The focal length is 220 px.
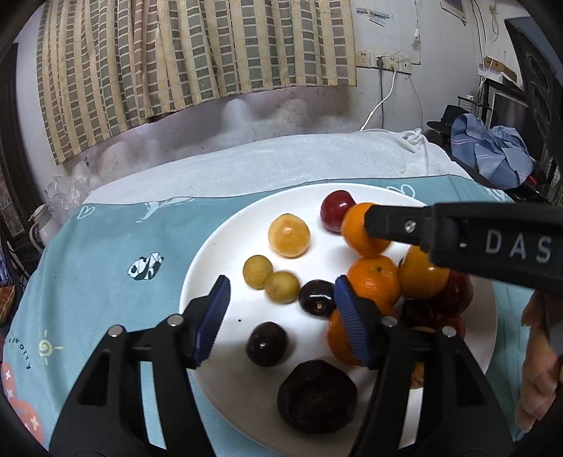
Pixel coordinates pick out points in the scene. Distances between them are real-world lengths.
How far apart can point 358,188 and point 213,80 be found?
2.240ft

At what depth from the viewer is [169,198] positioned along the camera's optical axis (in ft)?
1.076

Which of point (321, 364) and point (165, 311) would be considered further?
point (165, 311)

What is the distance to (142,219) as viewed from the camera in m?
0.276

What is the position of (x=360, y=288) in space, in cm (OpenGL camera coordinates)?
(5.5, -4.5, -13.8)

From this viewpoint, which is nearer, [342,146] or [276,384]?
[276,384]

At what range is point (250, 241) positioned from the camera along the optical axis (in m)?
0.208

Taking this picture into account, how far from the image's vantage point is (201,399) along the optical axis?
105mm

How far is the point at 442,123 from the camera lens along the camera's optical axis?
2.527ft

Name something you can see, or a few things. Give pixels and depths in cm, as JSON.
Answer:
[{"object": "larger yellow-orange fruit", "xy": [289, 236], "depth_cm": 18.8}, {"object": "white plate", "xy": [218, 253], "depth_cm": 18.6}, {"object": "dark plum", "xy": [266, 343], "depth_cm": 11.5}]

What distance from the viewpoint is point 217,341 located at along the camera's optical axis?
0.437 feet

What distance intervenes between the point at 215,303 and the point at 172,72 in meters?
0.749

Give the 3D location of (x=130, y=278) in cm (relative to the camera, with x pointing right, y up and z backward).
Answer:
(-16.8, -6.2, -19.2)

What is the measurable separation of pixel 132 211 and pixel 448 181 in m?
0.507

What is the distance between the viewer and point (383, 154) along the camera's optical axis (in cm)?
35.5

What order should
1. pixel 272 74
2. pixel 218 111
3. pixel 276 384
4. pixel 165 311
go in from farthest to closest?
pixel 218 111 → pixel 272 74 → pixel 165 311 → pixel 276 384

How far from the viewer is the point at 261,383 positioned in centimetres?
11.3

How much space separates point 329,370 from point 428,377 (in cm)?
6.3
